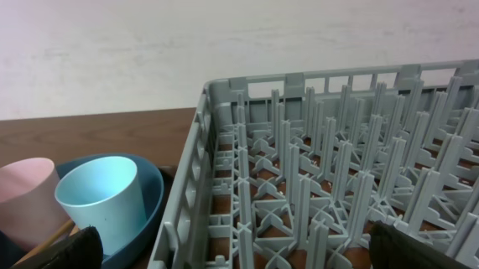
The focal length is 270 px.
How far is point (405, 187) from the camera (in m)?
0.320
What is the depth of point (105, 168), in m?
0.290
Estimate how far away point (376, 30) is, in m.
0.511
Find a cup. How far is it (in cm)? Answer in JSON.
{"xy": [87, 196], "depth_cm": 28.9}
